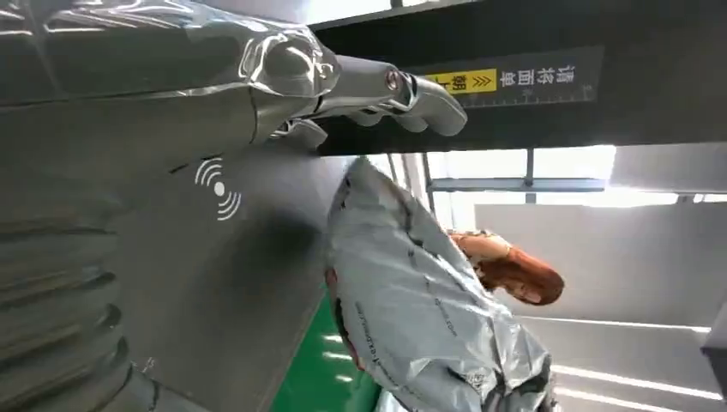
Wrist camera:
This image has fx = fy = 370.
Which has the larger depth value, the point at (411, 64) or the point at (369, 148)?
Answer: the point at (369, 148)
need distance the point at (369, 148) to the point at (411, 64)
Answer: 10 cm
